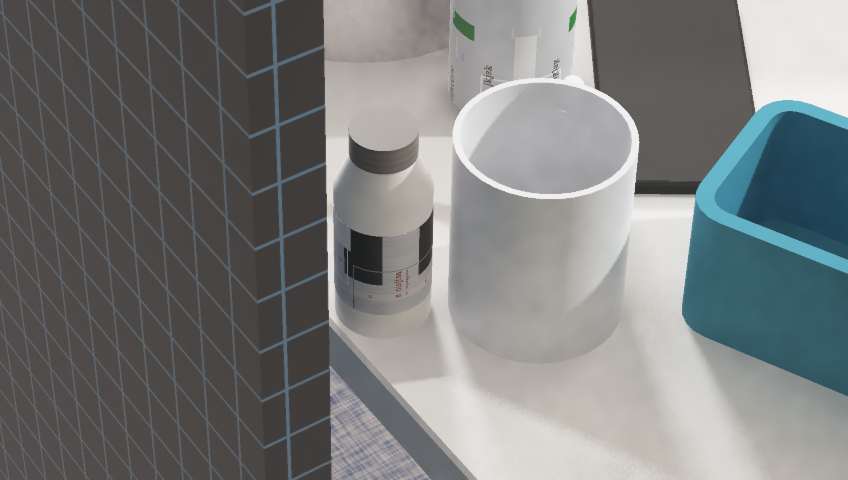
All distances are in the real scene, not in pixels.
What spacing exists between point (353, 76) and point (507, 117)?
0.544 feet

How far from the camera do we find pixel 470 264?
1.024 metres

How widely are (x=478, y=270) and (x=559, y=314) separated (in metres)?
0.040

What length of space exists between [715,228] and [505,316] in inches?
3.88

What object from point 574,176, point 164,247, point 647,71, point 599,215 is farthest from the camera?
point 647,71

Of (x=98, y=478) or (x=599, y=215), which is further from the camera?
(x=599, y=215)

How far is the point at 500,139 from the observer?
105.0 centimetres

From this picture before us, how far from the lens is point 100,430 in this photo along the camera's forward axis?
718mm

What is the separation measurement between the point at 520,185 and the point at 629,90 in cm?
12.4

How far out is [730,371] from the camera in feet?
3.420

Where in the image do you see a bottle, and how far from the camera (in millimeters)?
(383,226), 1008 millimeters

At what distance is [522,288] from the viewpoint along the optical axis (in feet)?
3.327

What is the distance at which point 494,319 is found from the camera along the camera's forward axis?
1033 mm

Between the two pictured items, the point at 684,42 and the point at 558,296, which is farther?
the point at 684,42

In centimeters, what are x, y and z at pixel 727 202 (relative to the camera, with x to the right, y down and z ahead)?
(13.5, -1.7, 105.0)

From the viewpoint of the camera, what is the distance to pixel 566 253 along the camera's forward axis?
3.281ft

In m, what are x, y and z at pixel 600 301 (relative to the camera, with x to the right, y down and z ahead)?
(0.077, 0.027, 1.032)

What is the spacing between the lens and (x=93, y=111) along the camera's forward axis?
0.612 meters
